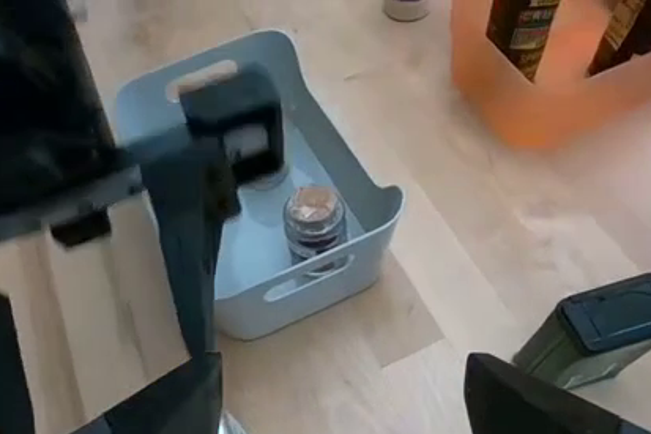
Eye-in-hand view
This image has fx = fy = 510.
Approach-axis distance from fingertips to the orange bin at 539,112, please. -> 27.8 cm
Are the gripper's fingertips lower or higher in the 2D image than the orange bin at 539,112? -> lower
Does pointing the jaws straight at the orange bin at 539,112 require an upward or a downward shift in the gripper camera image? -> up
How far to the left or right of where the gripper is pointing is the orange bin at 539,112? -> right 15.9 cm
